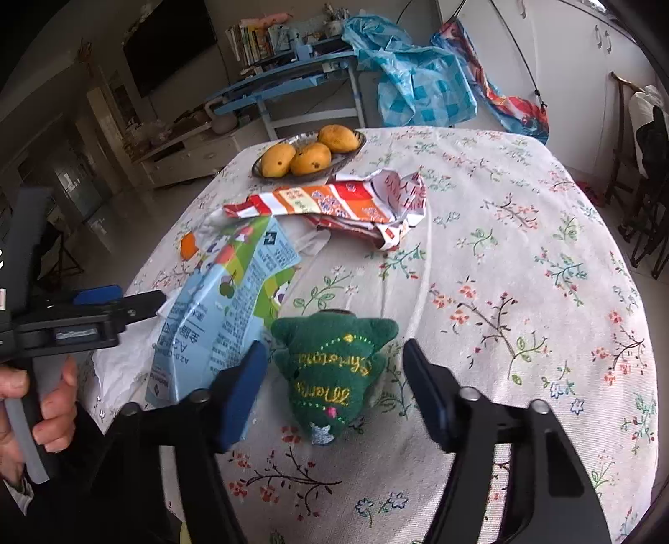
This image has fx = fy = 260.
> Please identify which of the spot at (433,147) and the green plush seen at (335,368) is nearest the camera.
green plush seen at (335,368)
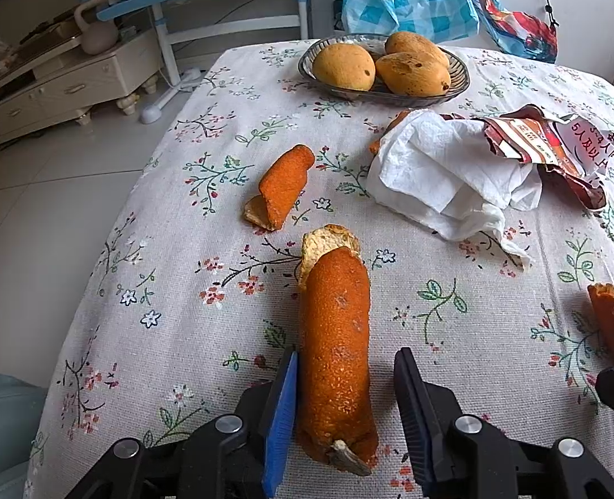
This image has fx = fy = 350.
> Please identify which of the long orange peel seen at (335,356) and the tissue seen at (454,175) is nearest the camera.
long orange peel
